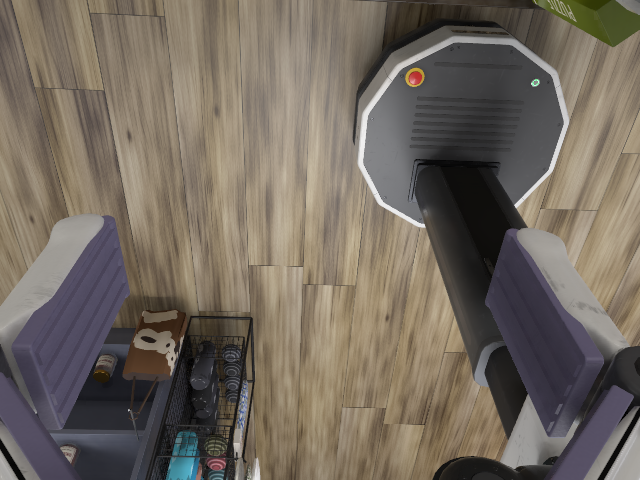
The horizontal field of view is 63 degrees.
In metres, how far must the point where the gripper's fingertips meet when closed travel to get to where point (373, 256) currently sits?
1.81

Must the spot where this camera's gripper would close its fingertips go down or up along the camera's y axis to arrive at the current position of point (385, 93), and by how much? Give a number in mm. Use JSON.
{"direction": "up", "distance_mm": 376}

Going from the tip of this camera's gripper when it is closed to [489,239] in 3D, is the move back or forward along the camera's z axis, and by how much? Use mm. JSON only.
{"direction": "forward", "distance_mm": 998}

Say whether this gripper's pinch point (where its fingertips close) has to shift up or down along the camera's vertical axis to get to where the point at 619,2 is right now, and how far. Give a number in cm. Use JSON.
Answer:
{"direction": "up", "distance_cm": 28.0}

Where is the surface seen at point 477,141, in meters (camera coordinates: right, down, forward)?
(0.422, -0.264, 1.398)

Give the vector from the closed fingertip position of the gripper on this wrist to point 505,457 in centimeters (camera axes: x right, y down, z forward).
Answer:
(23.0, 26.2, 50.5)

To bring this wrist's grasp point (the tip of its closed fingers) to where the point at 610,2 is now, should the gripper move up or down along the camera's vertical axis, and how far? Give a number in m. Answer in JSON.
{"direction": "up", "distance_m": 0.308}

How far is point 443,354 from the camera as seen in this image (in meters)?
2.24

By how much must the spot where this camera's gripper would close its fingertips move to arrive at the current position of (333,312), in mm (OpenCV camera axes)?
(56, 285, 1953)

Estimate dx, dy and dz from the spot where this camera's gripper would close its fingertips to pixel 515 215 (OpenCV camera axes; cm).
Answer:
(46.2, -6.2, 108.9)

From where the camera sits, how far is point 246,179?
5.713ft

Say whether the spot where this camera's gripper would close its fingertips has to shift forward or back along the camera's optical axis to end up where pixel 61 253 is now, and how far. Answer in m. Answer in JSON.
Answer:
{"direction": "back", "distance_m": 0.024}

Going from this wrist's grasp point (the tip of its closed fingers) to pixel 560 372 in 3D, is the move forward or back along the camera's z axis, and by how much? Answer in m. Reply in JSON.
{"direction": "back", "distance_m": 0.034}

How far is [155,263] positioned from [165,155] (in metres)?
0.45

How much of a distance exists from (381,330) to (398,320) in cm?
8.6

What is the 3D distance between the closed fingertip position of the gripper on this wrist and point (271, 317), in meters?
2.00

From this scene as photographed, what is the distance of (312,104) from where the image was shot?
1597 millimetres

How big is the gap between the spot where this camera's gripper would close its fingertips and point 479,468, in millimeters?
436

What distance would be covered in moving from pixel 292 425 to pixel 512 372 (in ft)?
6.08

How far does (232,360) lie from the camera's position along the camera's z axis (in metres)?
2.01
